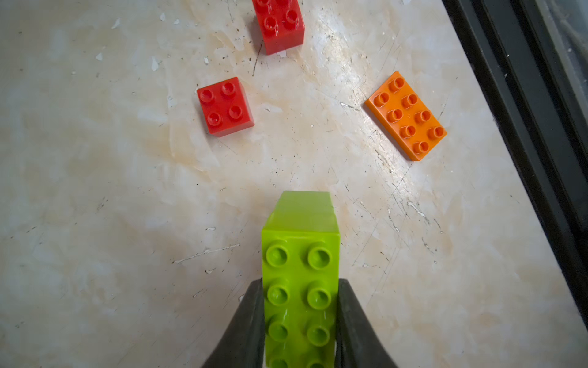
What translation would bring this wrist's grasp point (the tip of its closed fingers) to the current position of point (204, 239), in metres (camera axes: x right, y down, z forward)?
(-0.077, -0.001, 0.077)

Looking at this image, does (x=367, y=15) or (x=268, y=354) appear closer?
(x=268, y=354)

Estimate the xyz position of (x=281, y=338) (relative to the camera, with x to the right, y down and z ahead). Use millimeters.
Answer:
(-6, 60, 82)

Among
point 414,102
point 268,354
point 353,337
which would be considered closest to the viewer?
point 353,337

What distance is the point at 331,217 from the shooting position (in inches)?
3.59

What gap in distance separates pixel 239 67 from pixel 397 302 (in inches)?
9.08

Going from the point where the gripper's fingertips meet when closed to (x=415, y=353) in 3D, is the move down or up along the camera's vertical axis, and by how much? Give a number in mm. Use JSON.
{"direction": "down", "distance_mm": 96}

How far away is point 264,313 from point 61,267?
202 millimetres

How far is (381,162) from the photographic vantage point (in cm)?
17.4

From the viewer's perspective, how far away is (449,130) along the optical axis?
0.574 ft

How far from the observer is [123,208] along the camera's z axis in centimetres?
16.9

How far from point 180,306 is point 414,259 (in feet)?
0.67

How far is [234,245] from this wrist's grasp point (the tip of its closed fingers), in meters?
0.09

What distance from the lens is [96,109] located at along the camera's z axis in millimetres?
166

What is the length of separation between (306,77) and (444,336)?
0.24 meters

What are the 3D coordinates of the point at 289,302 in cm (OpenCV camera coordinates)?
(-0.2, 4.6, 8.1)

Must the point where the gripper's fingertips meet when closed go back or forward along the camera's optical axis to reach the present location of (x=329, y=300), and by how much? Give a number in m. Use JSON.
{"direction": "back", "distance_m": 0.017}

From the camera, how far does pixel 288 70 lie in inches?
6.65

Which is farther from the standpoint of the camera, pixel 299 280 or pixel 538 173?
pixel 538 173

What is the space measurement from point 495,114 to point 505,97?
15 mm

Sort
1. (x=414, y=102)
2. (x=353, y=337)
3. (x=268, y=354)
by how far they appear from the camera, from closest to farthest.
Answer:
(x=353, y=337) < (x=268, y=354) < (x=414, y=102)

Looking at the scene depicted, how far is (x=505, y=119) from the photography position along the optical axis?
177 mm

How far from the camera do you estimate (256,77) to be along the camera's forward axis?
0.553 feet

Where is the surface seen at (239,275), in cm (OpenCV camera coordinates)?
(-4.8, 7.9, 17.4)

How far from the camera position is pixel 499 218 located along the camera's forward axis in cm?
17.9

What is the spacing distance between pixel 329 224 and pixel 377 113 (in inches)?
4.67

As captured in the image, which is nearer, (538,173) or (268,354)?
(268,354)
